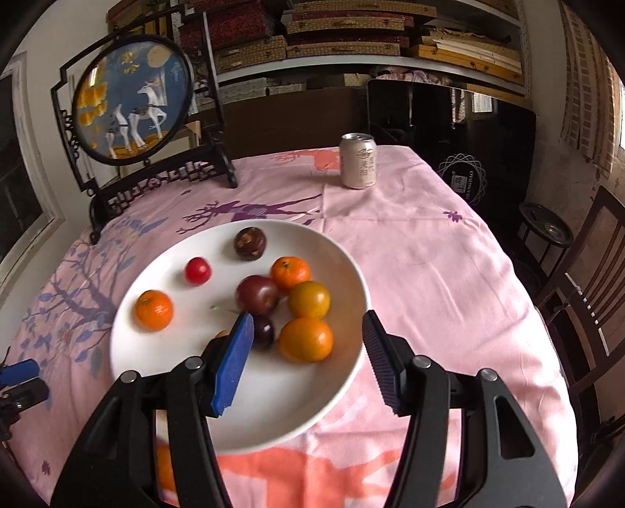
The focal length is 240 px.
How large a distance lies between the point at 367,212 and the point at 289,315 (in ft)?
0.599

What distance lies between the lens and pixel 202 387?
67 mm

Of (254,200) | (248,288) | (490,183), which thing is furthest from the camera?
(490,183)

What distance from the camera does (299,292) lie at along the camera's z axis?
197mm

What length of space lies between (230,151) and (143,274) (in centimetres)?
105.6

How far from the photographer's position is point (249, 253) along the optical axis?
0.875 feet

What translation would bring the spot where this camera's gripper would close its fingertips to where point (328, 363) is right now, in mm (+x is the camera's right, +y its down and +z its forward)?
(14, 45, 39)

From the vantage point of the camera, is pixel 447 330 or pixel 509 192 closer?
pixel 447 330

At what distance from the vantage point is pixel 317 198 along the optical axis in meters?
0.383

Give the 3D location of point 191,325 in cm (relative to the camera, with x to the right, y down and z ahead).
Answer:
(-11.9, 7.1, 21.5)

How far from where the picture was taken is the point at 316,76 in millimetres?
1008

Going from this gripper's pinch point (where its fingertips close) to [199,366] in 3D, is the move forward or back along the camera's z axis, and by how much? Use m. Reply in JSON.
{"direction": "back", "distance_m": 0.058}

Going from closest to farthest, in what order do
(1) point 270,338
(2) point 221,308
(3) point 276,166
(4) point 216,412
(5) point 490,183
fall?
1. (4) point 216,412
2. (1) point 270,338
3. (2) point 221,308
4. (3) point 276,166
5. (5) point 490,183

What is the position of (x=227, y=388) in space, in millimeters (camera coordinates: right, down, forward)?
(-30, 49, 75)

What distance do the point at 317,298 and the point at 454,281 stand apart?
0.150 m

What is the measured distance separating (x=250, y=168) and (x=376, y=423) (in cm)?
55.6

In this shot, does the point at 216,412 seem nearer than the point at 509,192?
Yes

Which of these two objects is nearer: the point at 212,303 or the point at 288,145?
the point at 212,303

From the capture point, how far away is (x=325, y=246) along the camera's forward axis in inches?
9.74

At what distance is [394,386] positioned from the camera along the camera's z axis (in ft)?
0.223

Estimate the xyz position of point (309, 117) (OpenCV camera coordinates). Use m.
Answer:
(0.004, -0.634, 0.976)

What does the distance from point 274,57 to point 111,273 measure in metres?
1.097

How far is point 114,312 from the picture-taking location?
235 mm

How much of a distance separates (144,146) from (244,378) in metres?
0.514

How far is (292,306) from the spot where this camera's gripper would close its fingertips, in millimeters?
70

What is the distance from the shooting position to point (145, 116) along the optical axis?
14.23 inches

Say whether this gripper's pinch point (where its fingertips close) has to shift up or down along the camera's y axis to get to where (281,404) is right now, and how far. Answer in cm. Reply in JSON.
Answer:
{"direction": "down", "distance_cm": 7.3}
